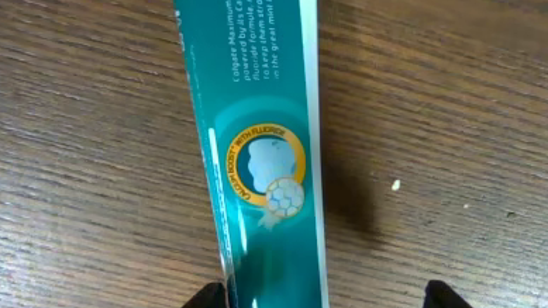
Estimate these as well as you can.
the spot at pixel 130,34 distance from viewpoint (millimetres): 100
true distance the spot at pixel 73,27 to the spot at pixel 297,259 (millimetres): 67
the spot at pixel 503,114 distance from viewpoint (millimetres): 99
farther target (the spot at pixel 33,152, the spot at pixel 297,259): spot at pixel 33,152
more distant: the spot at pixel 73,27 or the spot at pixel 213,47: spot at pixel 73,27
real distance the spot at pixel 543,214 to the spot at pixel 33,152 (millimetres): 119
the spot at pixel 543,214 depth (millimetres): 104
